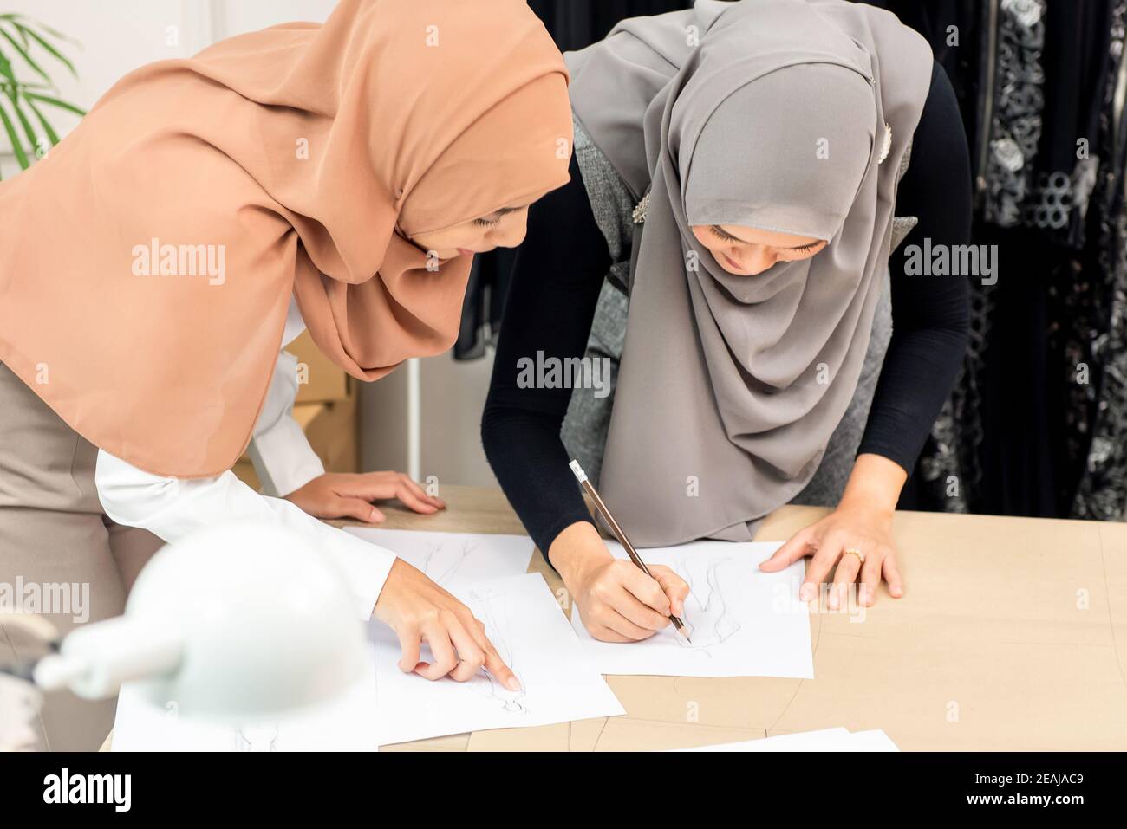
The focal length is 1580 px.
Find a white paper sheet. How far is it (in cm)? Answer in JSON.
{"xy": [251, 735], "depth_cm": 127.5}
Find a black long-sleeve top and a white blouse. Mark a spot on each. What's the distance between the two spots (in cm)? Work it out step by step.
Black long-sleeve top: at (579, 281), depth ≈ 167.7 cm
White blouse: at (241, 500), depth ≈ 139.3 cm
Difference in the image plane ≈ 37.2 cm
Depth difference = 167.7 - 139.3 = 28.4 cm
Distance = √(difference in the image plane² + depth difference²) = √(37.2² + 28.4²) = 46.8 cm
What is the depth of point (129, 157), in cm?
134.8
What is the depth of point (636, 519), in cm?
166.1
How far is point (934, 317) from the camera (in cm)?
183.7
